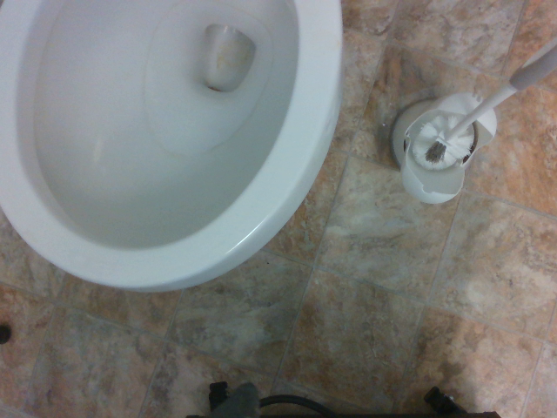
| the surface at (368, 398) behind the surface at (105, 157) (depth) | 0.235m |
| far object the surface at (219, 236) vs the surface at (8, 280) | the surface at (8, 280) |
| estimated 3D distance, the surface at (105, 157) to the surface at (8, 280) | 0.408m |
